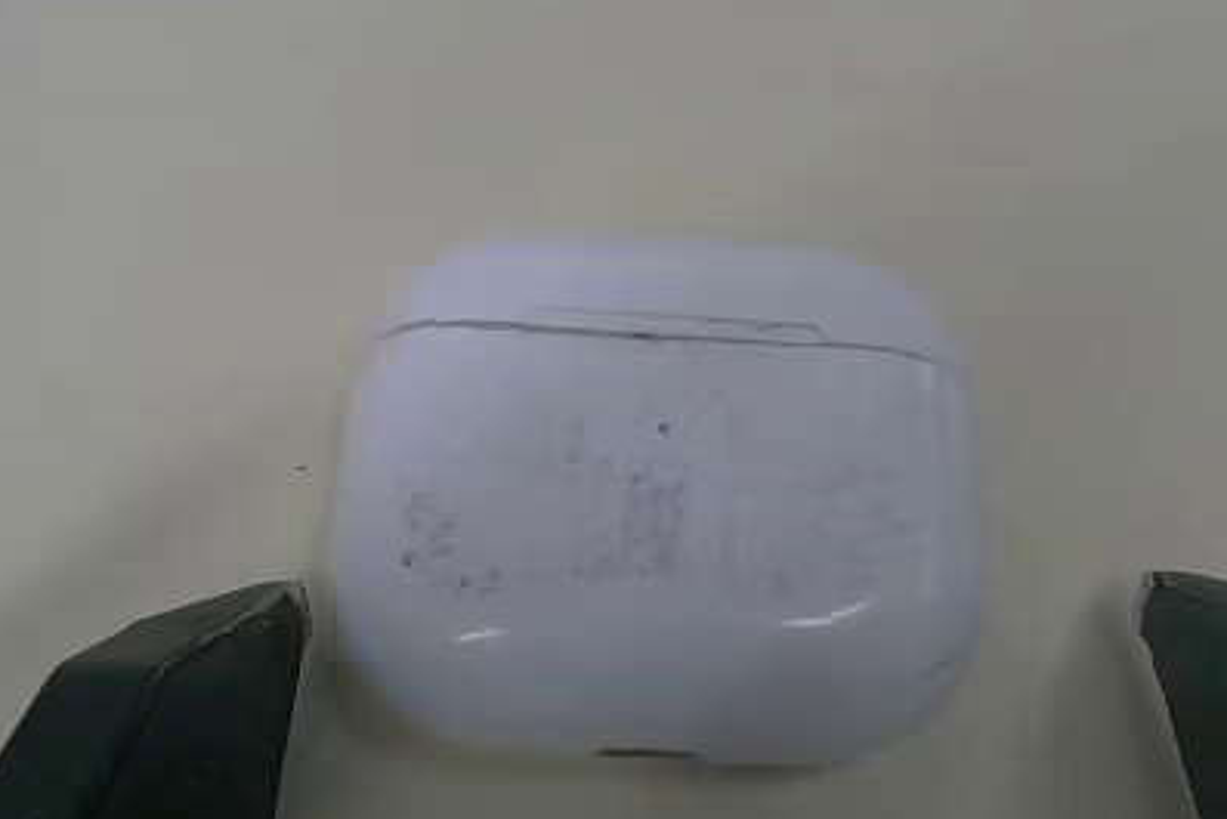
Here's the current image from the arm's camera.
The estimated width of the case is 4.9 cm.
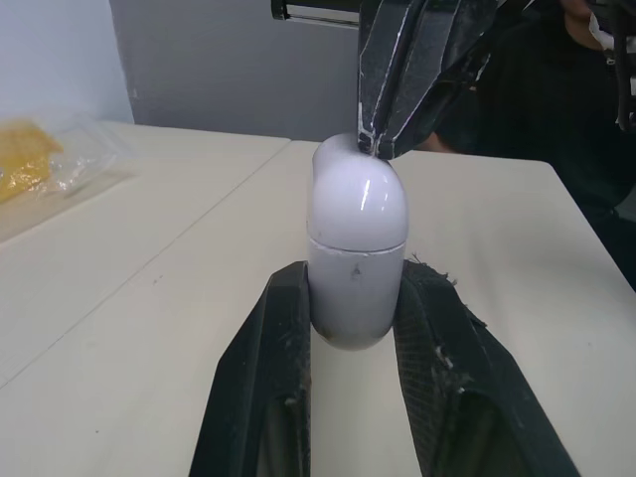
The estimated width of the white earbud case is 1.9 cm.
